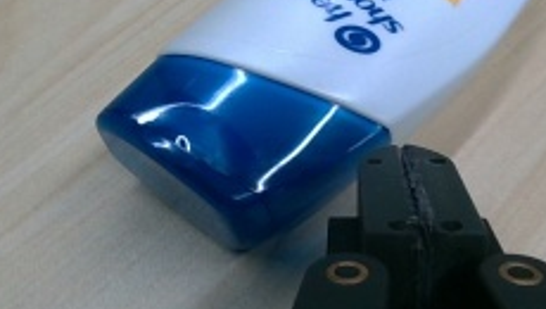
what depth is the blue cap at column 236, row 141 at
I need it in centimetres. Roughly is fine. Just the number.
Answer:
11
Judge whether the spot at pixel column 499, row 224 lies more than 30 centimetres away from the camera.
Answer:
No.
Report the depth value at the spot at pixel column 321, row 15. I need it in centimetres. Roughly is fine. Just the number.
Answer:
12
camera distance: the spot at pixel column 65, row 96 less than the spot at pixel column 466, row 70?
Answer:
No.
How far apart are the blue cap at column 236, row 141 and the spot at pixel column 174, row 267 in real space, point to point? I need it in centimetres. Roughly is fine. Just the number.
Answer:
4
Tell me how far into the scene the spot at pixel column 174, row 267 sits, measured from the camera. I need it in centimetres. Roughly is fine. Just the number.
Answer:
13
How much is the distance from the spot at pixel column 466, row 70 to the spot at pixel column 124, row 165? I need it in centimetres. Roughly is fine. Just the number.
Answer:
9
